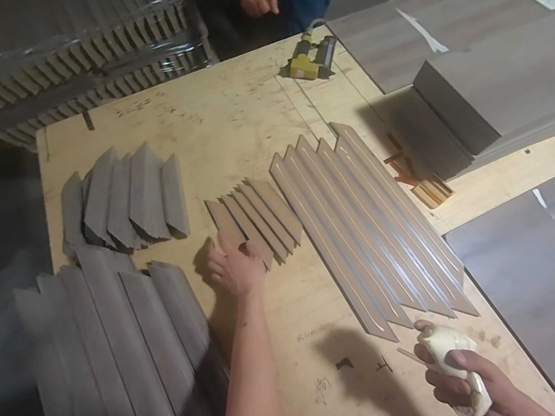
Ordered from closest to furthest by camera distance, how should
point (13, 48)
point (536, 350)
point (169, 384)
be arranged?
point (169, 384)
point (536, 350)
point (13, 48)

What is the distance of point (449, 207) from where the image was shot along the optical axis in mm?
593

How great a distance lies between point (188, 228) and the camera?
0.563 metres

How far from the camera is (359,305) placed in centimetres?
51.4

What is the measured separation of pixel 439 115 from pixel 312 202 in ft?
1.176

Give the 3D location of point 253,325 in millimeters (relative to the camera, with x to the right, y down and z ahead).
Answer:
(-40, 198, 400)

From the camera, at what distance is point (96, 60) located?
1.009 metres

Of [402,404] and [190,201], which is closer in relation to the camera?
[402,404]

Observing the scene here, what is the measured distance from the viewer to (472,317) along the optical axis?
50.7cm

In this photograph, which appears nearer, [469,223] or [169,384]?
[169,384]

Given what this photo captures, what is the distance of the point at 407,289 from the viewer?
1.722ft

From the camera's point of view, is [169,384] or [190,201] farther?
[190,201]

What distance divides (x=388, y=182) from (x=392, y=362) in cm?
41.1

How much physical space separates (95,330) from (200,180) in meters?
0.391

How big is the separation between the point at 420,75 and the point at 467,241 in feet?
1.365

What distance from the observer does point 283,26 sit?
1036 millimetres

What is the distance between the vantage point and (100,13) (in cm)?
103.0

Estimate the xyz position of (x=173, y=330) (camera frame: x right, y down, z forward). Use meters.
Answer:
(-0.201, 0.238, 0.459)

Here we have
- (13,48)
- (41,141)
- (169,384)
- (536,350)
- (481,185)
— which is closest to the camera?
(169,384)

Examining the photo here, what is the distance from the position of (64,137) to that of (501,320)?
1.239 metres

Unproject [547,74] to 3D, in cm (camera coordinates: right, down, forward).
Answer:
(61.8, -30.5, 54.0)

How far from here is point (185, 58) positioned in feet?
3.935

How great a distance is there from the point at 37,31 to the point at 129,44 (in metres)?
0.470
